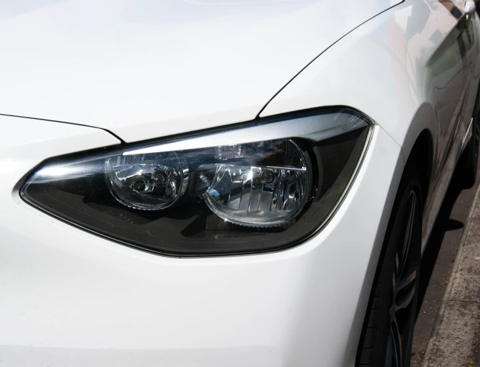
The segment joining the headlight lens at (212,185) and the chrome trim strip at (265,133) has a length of 0.12 m.
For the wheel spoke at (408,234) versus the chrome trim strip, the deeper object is the wheel spoke.
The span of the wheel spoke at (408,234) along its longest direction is 0.17 m.
